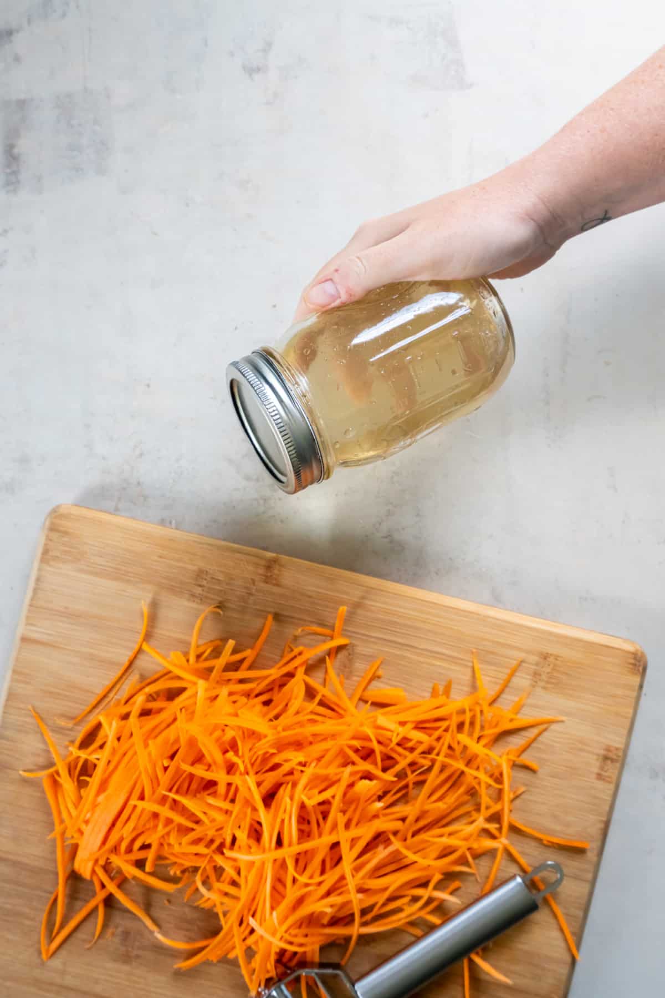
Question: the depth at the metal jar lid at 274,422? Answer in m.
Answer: Approx. 0.464 m

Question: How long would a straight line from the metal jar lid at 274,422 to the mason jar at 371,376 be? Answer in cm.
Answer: Approx. 5.4 cm

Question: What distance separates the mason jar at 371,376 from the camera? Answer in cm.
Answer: Approx. 48.6 cm

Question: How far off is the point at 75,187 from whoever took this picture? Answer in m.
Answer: Approx. 0.630 m

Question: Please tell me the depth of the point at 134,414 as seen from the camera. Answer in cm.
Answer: Approx. 62.0 cm

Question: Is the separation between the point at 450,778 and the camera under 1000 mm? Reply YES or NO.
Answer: YES

